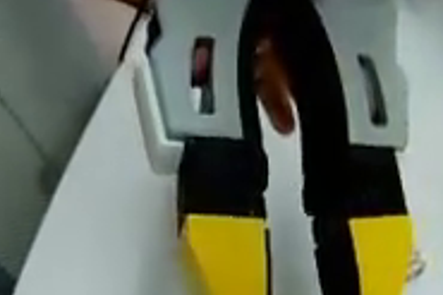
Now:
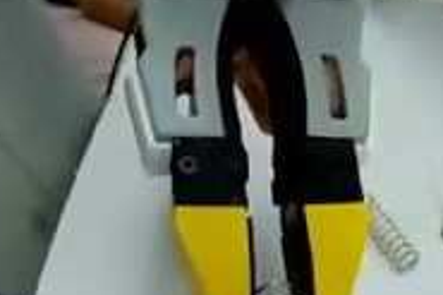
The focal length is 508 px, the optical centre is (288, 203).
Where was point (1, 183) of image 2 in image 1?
[0, 147]
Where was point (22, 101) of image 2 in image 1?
[30, 63]
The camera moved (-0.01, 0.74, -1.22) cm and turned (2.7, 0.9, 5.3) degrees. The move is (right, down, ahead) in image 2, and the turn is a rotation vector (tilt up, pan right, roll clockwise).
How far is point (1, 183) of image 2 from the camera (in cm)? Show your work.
Match in image 1: (0, 147)
Lens distortion: too large to triangulate
Estimated depth ≈ 26.5 cm
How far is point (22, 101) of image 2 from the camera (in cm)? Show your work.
Match in image 1: (30, 63)
Lens distortion: too large to triangulate
Estimated depth ≈ 29.9 cm
